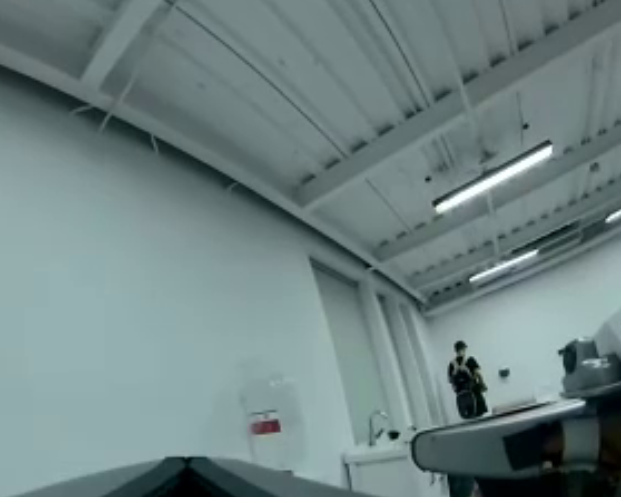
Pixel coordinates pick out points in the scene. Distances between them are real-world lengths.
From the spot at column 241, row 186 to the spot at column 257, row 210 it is 0.2 metres.
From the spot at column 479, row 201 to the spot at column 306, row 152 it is 2.5 metres.
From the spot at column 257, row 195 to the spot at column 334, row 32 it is 1.3 metres.
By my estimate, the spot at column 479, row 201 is 4.0 metres from the camera.
